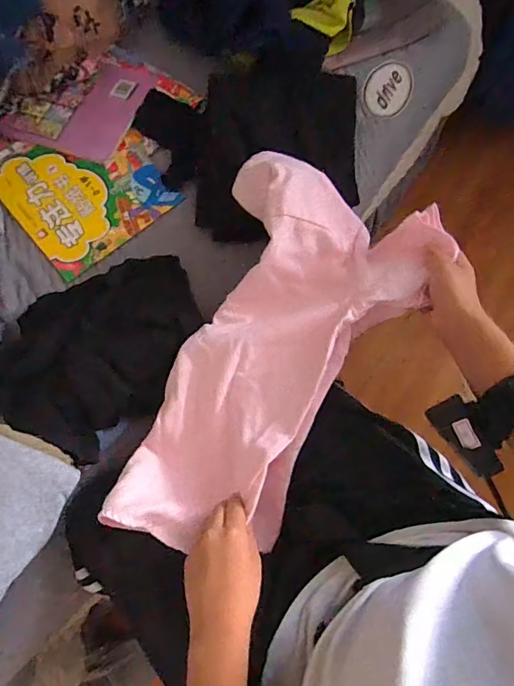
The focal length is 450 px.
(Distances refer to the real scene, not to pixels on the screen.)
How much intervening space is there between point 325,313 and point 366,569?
0.234m

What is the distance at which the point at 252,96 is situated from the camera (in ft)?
1.966

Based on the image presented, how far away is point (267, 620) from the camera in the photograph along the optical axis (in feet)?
1.292

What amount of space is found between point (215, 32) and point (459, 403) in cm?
56.6

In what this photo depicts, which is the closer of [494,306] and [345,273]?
[345,273]

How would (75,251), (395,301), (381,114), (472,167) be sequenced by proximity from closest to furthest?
(395,301)
(75,251)
(381,114)
(472,167)

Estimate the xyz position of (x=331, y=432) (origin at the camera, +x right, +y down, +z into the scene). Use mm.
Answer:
(75, 90, 455)

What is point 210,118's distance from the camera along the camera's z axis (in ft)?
1.930

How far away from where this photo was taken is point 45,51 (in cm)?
58.7

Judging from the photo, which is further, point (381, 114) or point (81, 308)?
point (381, 114)

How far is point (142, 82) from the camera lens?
2.172 feet

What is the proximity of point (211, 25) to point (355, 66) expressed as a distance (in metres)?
0.210

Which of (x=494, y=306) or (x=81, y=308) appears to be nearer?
(x=81, y=308)

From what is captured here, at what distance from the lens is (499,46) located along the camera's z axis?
865 mm

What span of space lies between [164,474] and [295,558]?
0.150 metres

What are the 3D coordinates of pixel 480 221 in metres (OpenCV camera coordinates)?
(0.558, -0.303, 1.136)

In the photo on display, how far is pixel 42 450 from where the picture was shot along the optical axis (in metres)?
0.438

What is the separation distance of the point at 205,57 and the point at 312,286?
389mm

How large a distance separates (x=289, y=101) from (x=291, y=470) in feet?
1.564

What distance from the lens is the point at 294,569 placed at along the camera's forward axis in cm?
41.1

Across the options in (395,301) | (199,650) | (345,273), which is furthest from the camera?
(345,273)

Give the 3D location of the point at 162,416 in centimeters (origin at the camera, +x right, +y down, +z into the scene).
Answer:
(-9.9, 7.7, 47.4)

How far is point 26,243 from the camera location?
581 millimetres
